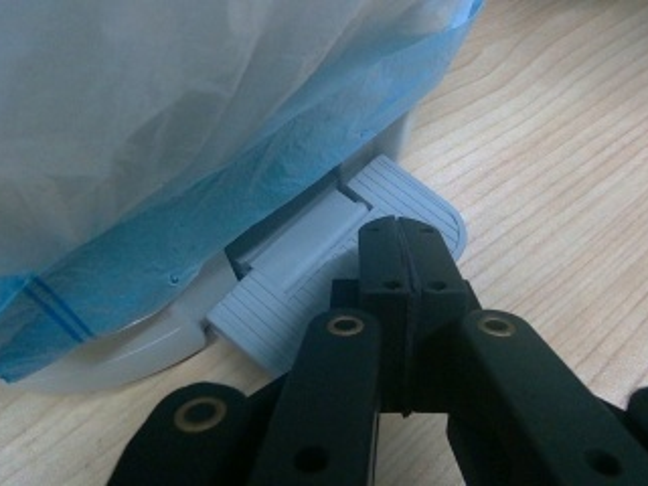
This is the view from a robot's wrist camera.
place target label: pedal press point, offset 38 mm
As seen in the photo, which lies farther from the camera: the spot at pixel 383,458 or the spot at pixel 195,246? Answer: spot at pixel 383,458
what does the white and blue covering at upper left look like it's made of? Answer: Thin plastic film
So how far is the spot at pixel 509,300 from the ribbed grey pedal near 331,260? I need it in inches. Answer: 2.0
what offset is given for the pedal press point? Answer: 38 mm
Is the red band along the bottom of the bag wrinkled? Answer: The band is blue, not red.
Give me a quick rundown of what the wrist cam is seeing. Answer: A black gripper with its jaws together is reaching over a ribbed grey pedal at the base of a pale plastic item. A translucent white and blue plastic bag hangs over the upper left. Everything sits on a light surface with wood grain.
